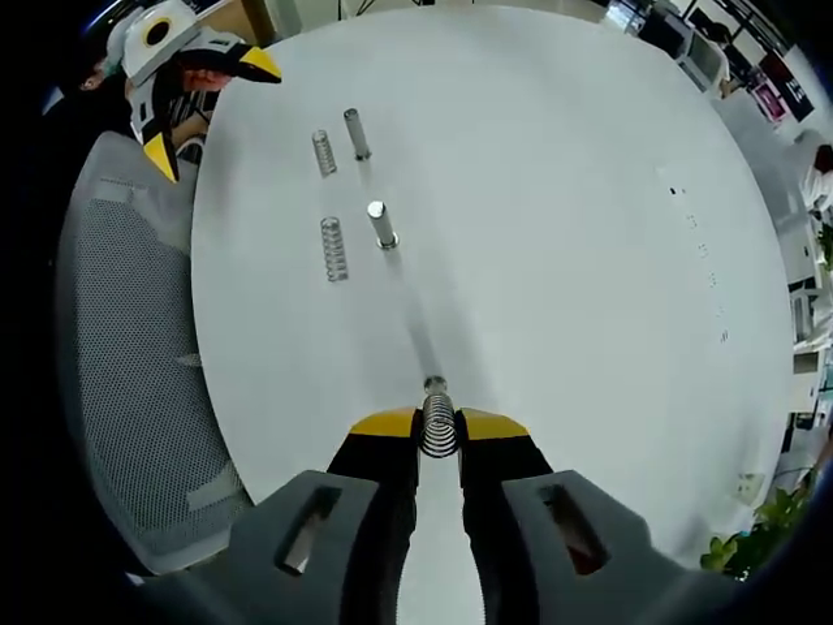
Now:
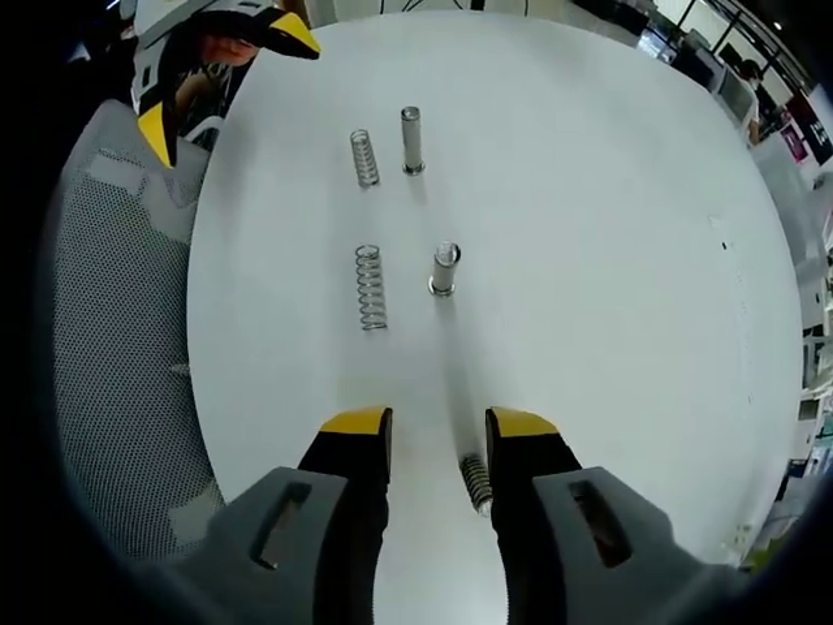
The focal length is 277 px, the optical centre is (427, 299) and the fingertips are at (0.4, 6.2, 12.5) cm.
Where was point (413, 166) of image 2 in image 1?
[361, 154]
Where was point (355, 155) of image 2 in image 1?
[317, 151]
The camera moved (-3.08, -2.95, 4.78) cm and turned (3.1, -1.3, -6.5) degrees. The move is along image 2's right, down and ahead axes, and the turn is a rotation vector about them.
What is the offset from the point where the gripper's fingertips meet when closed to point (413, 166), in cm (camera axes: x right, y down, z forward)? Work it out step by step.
Match in image 1: (361, 154)
Lens distortion: too large to triangulate
Depth ≈ 18.8 cm
Right of the camera ≈ -1.1 cm
Down from the camera ≈ -9.9 cm
Offset = (right, down, depth) − fingertips = (-1.1, -9.9, 18.8) − (0.4, 6.2, 12.5) = (-1.5, -16.1, 6.3) cm
Between the fingers? no
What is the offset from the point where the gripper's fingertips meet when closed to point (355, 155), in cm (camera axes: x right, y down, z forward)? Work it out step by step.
Match in image 1: (317, 151)
Lens distortion: too large to triangulate
Depth ≈ 19.4 cm
Right of the camera ≈ -5.7 cm
Down from the camera ≈ -11.4 cm
Offset = (right, down, depth) − fingertips = (-5.7, -11.4, 19.4) − (0.4, 6.2, 12.5) = (-6.1, -17.6, 6.9) cm
Between the fingers? no
